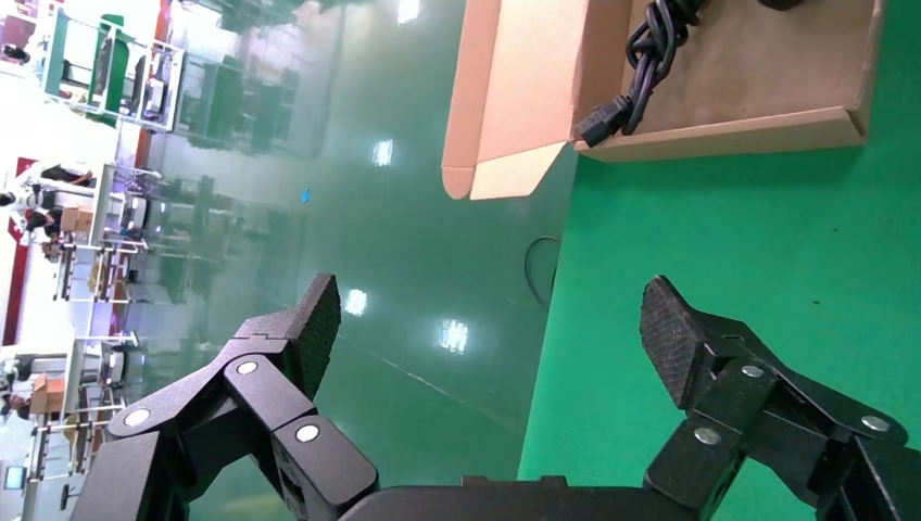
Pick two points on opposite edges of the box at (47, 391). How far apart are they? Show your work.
Physical span ≈ 39.4 cm
Edges: (45, 414), (49, 378)
Span in the image = √((49 − 45)² + (414 − 378)²) = 36 px
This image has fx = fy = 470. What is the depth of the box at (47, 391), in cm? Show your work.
Depth = focal length × physical span / span in the image = 470 × 39.4 / 36 = 514.4 cm
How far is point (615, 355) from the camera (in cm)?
40.2
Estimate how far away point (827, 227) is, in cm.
29.3
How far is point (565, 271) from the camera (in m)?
0.447
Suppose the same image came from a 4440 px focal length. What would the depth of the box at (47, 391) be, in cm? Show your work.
Depth = focal length × physical span / span in the image = 4440 × 39.4 / 36 = 4859.3 cm
